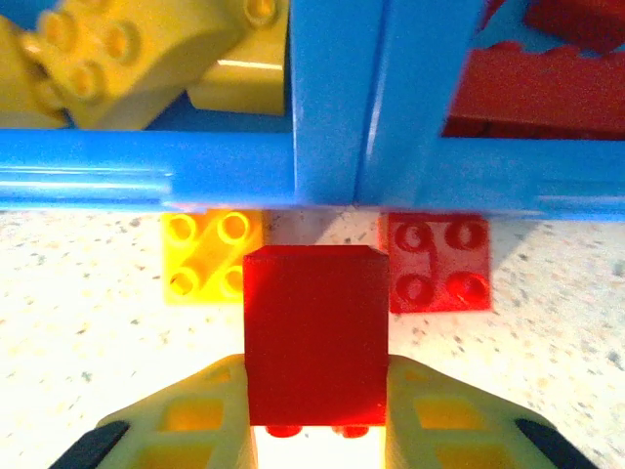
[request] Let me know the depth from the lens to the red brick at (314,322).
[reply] 3.4 in
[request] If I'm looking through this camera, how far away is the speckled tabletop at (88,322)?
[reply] 5.4 in
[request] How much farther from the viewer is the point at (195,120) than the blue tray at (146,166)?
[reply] 2.1 in
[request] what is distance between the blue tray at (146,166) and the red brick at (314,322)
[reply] 2.0 in
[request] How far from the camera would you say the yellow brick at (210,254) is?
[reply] 4.6 in
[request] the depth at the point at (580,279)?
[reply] 5.3 in
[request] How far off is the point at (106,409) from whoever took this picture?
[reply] 5.4 in
